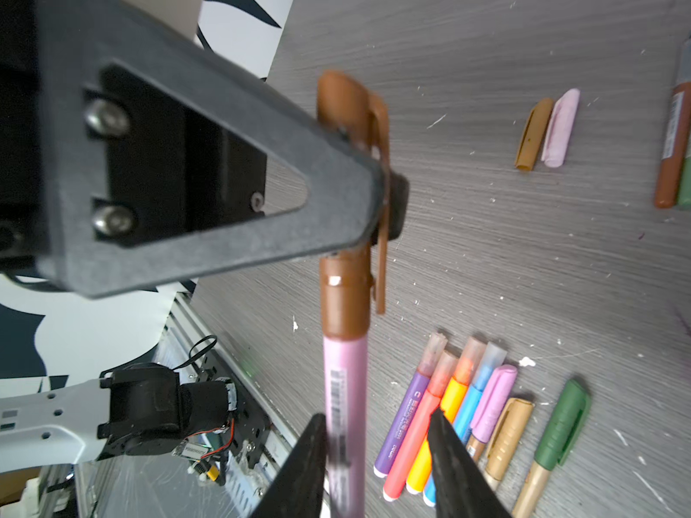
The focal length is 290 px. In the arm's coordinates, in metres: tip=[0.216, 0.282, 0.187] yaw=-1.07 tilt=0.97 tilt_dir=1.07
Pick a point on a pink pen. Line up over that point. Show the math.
Pink pen: pixel (344, 395)
Spot straight below the gripper: (378, 427)
Offset right in the picture ≈ 0.006 m, after correcting for the viewing angle (in raw pixels, the point is left of the landing spot)
Offset up in the picture ≈ 0.011 m
Picture right, in the arm's axes = (cos(yaw), sin(yaw)) = (cos(-1.07), sin(-1.07)) = (0.480, -0.877)
Picture up, in the arm's axes = (-sin(yaw), cos(yaw)) = (0.877, 0.480)
Move = offset right × picture right + offset up × picture up = 0.006 × (0.480, -0.877) + 0.011 × (0.877, 0.480) = (0.013, 0.000) m
Target = tip + move = (0.216, 0.282) + (0.013, 0.000) = (0.229, 0.282) m
Length of the move = √(0.013² + 0.000²) = 0.013 m
Lined up already (within 0.02 m)? 0.013 < 0.02, so yes
